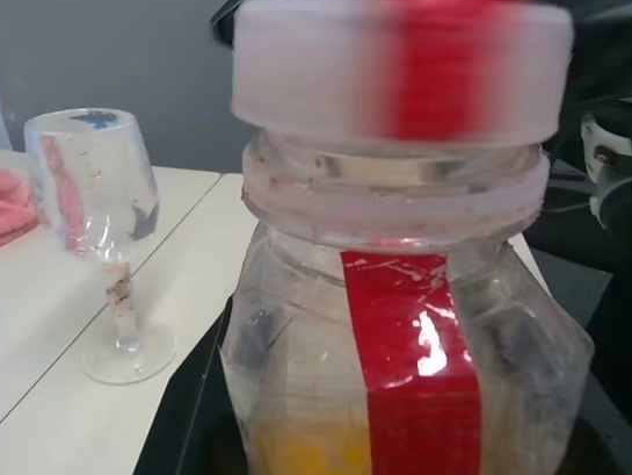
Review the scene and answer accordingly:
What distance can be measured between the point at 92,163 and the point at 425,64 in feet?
0.724

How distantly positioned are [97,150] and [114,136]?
0.036ft

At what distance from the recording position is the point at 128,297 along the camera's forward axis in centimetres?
31.0

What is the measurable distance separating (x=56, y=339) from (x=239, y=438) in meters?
0.346

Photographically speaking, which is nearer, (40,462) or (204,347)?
(204,347)

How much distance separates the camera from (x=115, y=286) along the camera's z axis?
0.970ft

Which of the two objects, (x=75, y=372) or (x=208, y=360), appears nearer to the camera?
(x=208, y=360)

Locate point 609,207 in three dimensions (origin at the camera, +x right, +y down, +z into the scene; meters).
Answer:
(0.180, -0.019, 0.274)

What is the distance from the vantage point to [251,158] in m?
0.066

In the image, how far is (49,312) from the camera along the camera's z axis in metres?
0.373

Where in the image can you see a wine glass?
(101, 243)

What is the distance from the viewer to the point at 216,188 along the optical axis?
601mm

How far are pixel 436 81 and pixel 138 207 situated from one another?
0.234 meters

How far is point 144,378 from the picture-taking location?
0.316m

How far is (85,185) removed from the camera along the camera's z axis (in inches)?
9.55

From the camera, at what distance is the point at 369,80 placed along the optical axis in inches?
2.43

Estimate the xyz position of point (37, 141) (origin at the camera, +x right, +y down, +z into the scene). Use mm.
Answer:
(-141, -49, 232)

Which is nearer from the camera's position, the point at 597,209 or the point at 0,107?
the point at 597,209
